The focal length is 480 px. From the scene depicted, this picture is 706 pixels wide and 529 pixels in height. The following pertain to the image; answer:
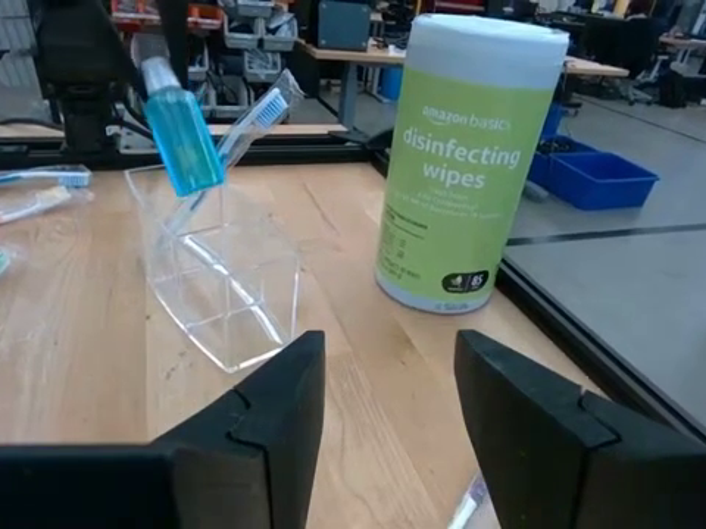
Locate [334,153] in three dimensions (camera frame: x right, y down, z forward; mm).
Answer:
(-26, -156, 669)

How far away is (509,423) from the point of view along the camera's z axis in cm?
7.9

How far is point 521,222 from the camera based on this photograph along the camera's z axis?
8.569ft

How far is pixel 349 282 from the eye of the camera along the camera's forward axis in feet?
1.379

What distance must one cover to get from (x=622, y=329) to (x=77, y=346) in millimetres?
1999

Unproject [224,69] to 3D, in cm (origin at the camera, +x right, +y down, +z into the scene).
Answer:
(-56.9, -86.1, 208.6)

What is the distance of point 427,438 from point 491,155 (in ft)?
0.613

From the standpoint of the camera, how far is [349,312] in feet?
1.255

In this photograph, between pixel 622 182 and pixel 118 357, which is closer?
pixel 118 357

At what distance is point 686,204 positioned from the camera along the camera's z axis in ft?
10.130

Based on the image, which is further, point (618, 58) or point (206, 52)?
point (618, 58)

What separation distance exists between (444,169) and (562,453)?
28.2 cm

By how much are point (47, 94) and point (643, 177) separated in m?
3.126

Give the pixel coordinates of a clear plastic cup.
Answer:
(224,279)

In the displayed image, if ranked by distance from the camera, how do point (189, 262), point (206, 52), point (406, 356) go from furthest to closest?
point (206, 52), point (189, 262), point (406, 356)

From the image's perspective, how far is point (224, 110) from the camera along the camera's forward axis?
209.6cm

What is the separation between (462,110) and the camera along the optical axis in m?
0.306

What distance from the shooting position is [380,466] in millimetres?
265
